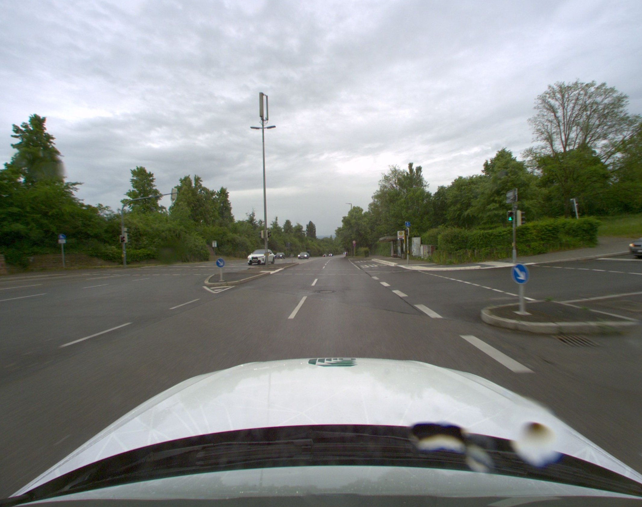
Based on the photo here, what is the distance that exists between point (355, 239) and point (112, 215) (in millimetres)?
39012

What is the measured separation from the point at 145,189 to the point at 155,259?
26.6 meters

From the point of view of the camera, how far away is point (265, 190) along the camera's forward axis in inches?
955

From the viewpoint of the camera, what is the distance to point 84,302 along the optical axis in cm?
924

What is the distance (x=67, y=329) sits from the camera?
592cm

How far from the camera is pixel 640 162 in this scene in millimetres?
24917

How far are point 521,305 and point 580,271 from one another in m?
7.32

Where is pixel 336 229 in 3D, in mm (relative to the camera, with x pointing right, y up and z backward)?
(3778, 5696, -69268)

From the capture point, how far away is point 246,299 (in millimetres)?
9248

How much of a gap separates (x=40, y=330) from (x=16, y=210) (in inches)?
966

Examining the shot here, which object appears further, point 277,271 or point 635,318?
point 277,271

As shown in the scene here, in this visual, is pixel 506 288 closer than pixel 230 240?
Yes

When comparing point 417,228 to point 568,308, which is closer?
point 568,308

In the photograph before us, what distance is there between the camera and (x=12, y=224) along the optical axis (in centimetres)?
2249

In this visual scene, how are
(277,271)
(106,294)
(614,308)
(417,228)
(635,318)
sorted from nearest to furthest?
(635,318), (614,308), (106,294), (277,271), (417,228)

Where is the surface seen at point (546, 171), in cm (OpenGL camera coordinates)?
(2064, 738, -2596)

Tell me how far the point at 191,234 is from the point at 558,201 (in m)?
44.6

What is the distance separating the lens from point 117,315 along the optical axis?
286 inches

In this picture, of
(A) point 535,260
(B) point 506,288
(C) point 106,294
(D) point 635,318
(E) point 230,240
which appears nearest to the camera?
(D) point 635,318

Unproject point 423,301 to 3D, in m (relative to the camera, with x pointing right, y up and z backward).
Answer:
(3.00, -1.37, -8.45)

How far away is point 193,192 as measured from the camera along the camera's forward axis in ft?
152

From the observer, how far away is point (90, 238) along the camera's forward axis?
2755 centimetres

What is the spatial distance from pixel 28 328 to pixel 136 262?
90.4 ft
